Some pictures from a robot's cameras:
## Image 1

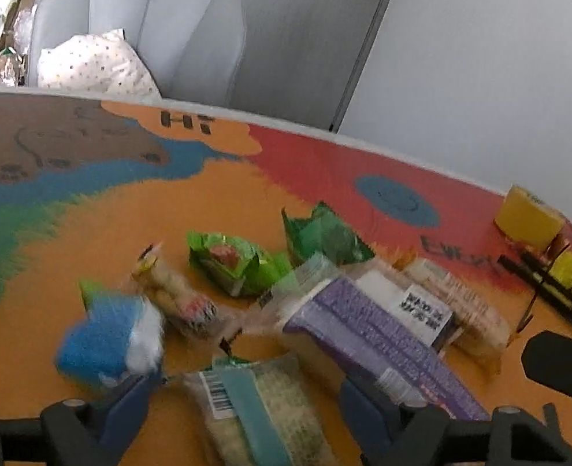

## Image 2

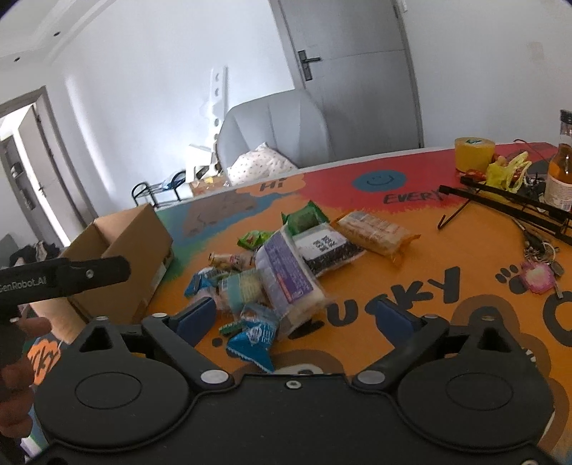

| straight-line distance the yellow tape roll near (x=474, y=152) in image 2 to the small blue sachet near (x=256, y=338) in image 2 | 0.427 meters |
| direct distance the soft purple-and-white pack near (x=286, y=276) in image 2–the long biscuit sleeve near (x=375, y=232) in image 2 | 0.114 meters |
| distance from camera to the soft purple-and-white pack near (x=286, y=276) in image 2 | 0.242 meters |
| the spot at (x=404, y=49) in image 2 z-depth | 1.441 meters |
